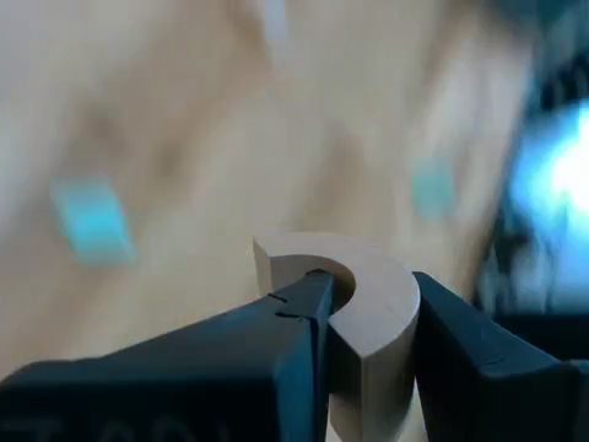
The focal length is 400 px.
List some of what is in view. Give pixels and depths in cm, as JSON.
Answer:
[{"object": "pale tan arch-shaped wooden block", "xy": [354, 312], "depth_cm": 8.3}]

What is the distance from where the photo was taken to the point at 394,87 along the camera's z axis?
0.42 metres

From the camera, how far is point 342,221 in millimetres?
366

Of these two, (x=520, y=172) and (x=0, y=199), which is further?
(x=520, y=172)

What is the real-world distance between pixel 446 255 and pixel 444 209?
0.05 metres

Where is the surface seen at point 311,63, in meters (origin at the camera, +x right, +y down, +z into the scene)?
(0.016, -0.147, 0.371)

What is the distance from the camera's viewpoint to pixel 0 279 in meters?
0.24

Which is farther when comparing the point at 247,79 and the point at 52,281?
the point at 247,79

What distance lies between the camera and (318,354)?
2.80 inches

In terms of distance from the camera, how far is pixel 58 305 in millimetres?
256

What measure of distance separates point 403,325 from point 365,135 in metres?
0.33

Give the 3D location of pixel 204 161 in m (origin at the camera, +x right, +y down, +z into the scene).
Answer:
(-0.068, -0.045, 0.311)

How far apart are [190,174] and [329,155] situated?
13.0 cm

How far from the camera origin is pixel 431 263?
41.6 centimetres

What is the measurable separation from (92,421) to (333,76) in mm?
382

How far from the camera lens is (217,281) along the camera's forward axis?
0.998 feet

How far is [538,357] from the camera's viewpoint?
2.34 inches

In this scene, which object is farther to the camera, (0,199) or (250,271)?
(250,271)
